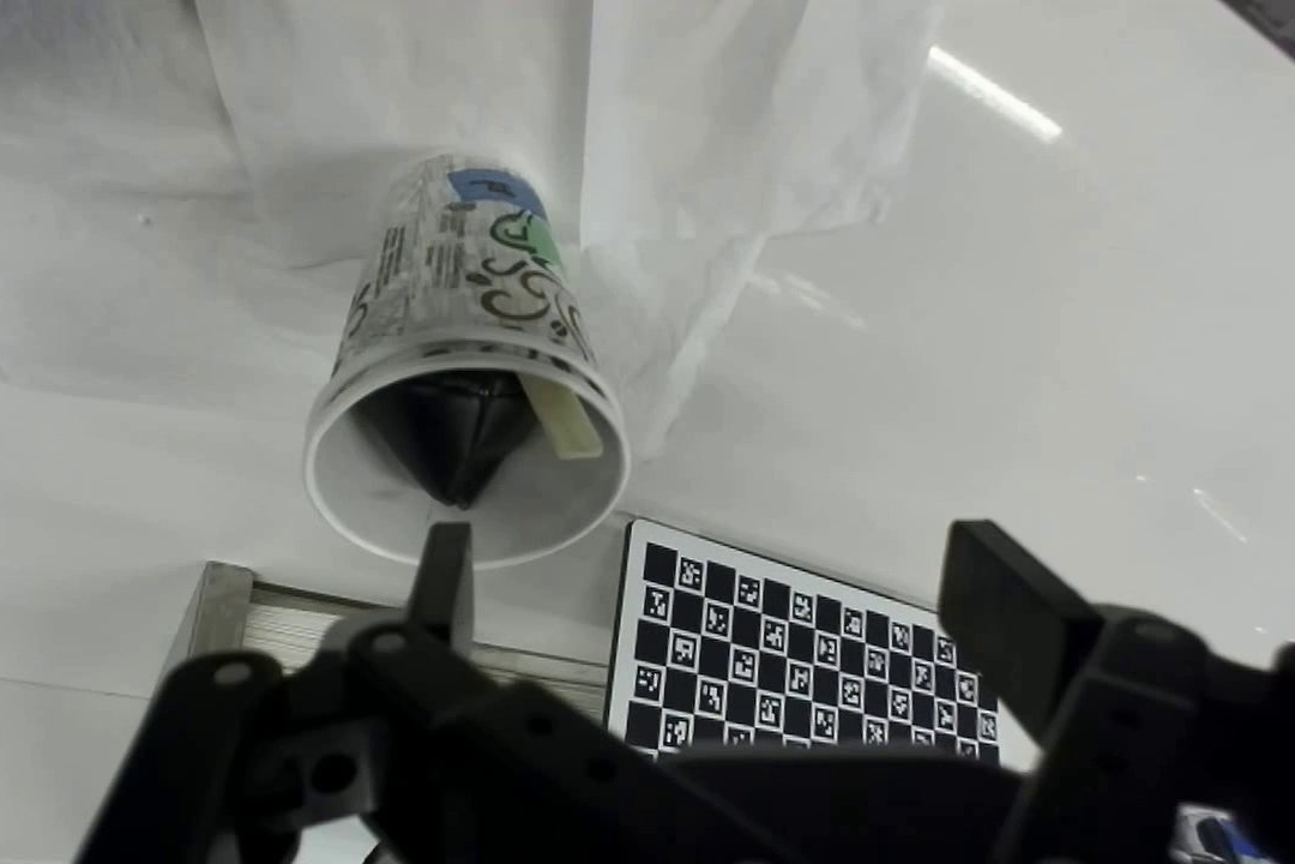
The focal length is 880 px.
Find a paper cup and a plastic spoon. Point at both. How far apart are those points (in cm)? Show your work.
Paper cup: at (464, 315), depth ≈ 22.7 cm
Plastic spoon: at (564, 419), depth ≈ 21.1 cm
Offset in the image plane ≈ 3.7 cm
Depth offset = 22.7 - 21.1 = 1.6 cm
Distance = √(offset in the image plane² + depth offset²) = √(3.7² + 1.6²) = 4.0 cm
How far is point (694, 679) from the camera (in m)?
0.452
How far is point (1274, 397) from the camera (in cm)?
44.0
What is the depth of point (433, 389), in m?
0.253
